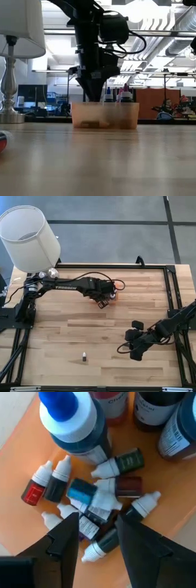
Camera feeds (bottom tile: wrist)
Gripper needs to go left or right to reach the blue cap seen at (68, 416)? left
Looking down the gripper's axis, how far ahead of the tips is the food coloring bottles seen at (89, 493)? roughly 4.7 centimeters
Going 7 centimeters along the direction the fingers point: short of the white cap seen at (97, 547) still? no
